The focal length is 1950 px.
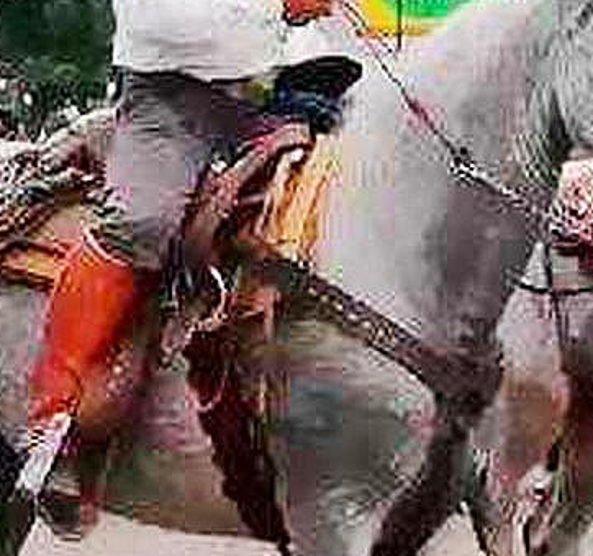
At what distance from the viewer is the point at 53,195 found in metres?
4.96

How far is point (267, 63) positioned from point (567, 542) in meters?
2.70

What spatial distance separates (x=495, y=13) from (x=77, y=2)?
748 inches

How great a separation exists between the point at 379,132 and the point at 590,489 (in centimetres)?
263

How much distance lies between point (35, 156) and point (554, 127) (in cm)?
158

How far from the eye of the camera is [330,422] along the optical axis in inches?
162

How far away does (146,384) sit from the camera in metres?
4.51

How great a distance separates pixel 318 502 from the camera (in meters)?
4.14

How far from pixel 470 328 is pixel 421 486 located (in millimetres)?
360

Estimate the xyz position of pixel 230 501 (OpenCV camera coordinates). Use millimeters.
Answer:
(-153, 515, 4505)

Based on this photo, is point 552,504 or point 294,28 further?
point 552,504

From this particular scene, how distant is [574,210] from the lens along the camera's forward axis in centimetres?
654

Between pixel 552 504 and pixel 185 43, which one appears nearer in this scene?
pixel 185 43

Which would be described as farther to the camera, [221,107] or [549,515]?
[549,515]

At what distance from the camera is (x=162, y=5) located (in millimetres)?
4222

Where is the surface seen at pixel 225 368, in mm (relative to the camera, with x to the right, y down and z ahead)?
(-157, 199, 4307)

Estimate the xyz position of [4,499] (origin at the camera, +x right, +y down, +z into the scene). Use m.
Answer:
(-0.82, 0.62, 5.52)

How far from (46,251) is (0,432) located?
534 millimetres

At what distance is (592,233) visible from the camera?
6421 mm

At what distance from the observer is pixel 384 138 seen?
4.28 metres

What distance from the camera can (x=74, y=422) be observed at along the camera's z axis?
14.7 feet
